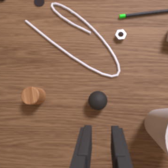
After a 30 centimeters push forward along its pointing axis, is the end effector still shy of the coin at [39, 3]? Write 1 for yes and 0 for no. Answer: 0
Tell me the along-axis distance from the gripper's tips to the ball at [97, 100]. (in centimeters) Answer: 9.7 centimeters along the approach axis.
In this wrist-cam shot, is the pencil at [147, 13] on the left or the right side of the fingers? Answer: Confirmed: right.
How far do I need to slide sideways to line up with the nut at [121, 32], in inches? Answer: 1.6 inches right to line up with the nut at [121, 32].
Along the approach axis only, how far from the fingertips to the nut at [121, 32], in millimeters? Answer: 176 millimeters or so.
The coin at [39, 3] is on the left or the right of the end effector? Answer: Left.
